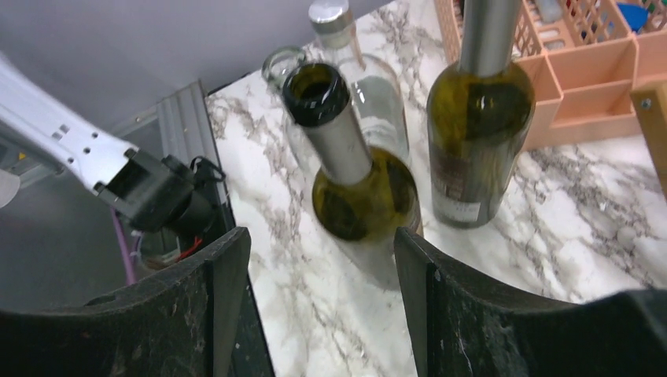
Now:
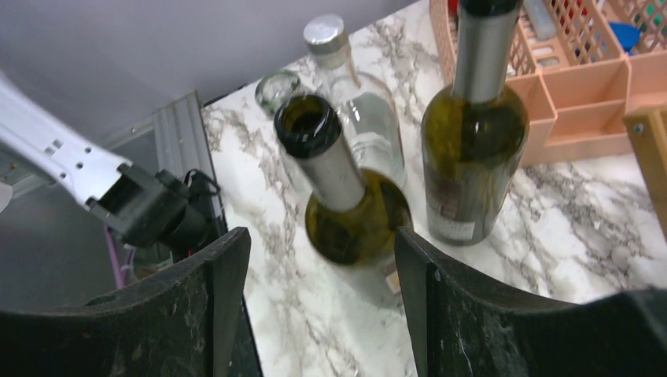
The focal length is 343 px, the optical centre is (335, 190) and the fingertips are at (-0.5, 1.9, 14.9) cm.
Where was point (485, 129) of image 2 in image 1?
[491, 106]
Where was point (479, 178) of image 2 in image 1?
[485, 157]
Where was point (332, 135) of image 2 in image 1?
[341, 102]
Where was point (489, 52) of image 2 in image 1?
[496, 24]
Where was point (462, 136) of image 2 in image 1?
[467, 113]
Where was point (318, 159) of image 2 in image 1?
[327, 126]
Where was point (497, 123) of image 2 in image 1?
[503, 100]
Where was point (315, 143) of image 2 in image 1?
[323, 110]
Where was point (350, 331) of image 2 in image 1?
[356, 313]
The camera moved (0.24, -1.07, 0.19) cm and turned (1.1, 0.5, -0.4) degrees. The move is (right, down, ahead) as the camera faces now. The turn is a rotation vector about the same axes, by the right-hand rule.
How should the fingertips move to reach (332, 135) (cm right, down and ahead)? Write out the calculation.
Match in image 1: (341, 102)
Lens distortion: small
Corrected for the turn = (341, 102) rotated by (-1.1, -0.5, 0.4) degrees = (339, 109)
Disparity in y = 109 - 135 = -26 px
Pixels from centre = 109 - 190 = -81 px
Depth = (focal length × move down - pixels from centre × move ahead) / disparity = (343 × (-1.07) - (-81) × 0.19) / (-26) = (-367.01 - (-15.39)) / (-26) = -351.62 / (-26) = 13.5 cm
Right of the camera = (x - centre x) × depth / focal length = (332 - 335) × 13.5 / 343 = -0.1 cm
Down from the camera = (y - centre y) × depth / focal length = (135 - 190) × 13.5 / 343 = -2.2 cm
Offset = (right, down, depth) - fingertips = (-0.1, -2.2, 13.5) - (-0.5, 1.9, 14.9) = (0.4, -4.1, -1.4) cm
If I closed now, would that point be between the fingertips? no
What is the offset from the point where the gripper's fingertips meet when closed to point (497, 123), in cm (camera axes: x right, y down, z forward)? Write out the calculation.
Match in image 1: (503, 100)
Lens distortion: small, but there's too little parallax to triangulate reliably
Depth ≈ 21.4 cm
Right of the camera = (x - centre x) × depth / focal length = (497 - 335) × 21.4 / 343 = 10.1 cm
Down from the camera = (y - centre y) × depth / focal length = (123 - 190) × 21.4 / 343 = -4.2 cm
Offset = (right, down, depth) - fingertips = (10.1, -4.2, 21.4) - (-0.5, 1.9, 14.9) = (10.6, -6.1, 6.5) cm
If I closed now, would that point be between the fingertips? no
